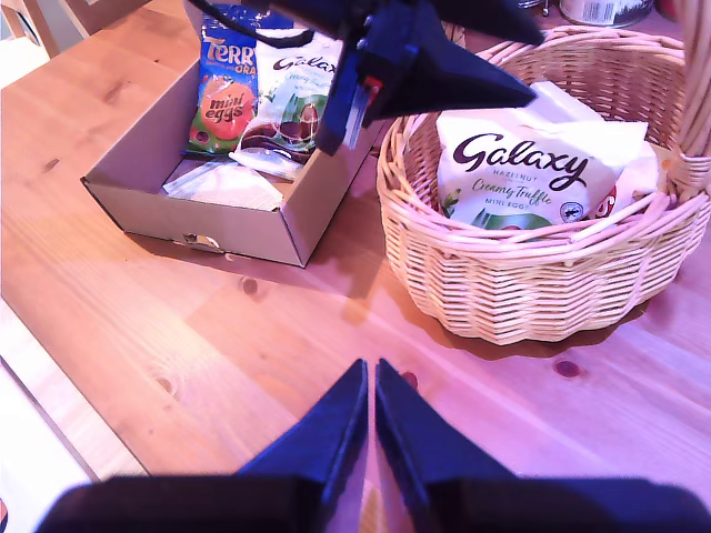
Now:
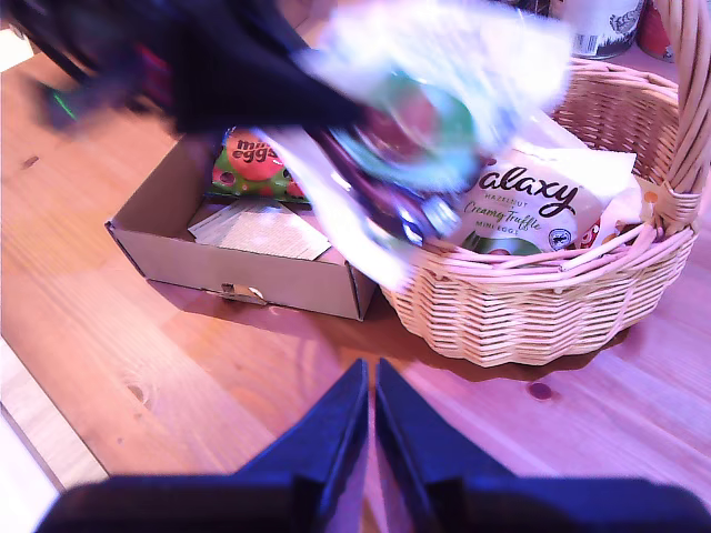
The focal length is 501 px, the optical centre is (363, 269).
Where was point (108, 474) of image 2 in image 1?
[143, 467]
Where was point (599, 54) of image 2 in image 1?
[617, 23]
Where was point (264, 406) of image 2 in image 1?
[290, 394]
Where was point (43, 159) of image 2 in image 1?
[64, 160]
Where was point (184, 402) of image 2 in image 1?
[213, 393]
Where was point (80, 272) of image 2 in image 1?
[105, 270]
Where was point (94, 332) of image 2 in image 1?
[123, 328]
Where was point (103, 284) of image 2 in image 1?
[128, 281]
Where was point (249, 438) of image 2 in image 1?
[277, 425]
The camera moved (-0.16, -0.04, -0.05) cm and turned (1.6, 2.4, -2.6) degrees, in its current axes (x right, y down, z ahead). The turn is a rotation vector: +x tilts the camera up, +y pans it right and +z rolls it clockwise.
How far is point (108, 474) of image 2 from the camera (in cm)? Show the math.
In image 1: (143, 467)
Lens distortion: small
Without the rotation = (143, 467) rotated by (-1.6, -2.4, 2.6) degrees = (105, 477)
Parallax in x = 105 − 108 = -3 px, too small to triangulate
Depth ≈ 32.5 cm
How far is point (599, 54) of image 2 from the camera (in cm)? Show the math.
In image 1: (617, 23)
Lens distortion: small
Without the rotation = (617, 23) rotated by (-1.6, -2.4, 2.6) degrees = (598, 56)
Parallax in y = 56 − 54 = 2 px, too small to triangulate
Depth ≈ 56.5 cm
